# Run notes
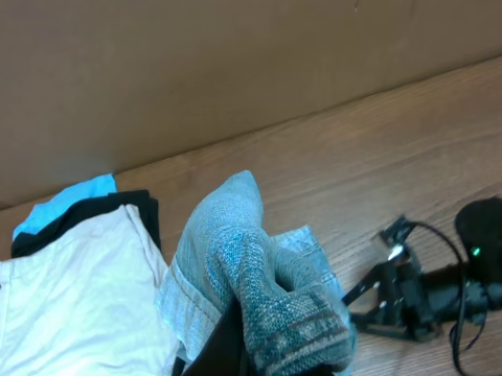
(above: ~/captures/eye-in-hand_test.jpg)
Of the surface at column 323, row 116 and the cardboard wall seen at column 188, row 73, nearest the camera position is the cardboard wall seen at column 188, row 73.
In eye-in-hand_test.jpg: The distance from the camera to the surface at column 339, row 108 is 27 in.
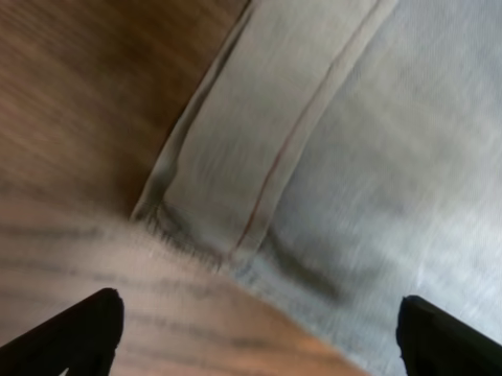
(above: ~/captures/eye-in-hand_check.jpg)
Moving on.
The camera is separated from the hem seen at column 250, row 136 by 4 in.
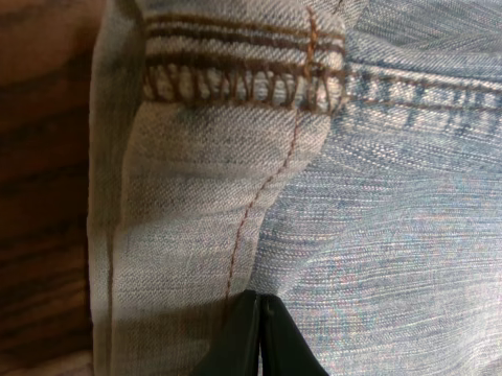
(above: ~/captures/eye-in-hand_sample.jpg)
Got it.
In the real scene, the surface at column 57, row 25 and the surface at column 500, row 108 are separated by 5 in, point to point.
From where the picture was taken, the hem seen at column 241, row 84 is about 3 in away.
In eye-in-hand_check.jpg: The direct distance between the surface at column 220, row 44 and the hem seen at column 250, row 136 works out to 1 in.
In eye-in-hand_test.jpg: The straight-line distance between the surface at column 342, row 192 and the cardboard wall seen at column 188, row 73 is 13 in.
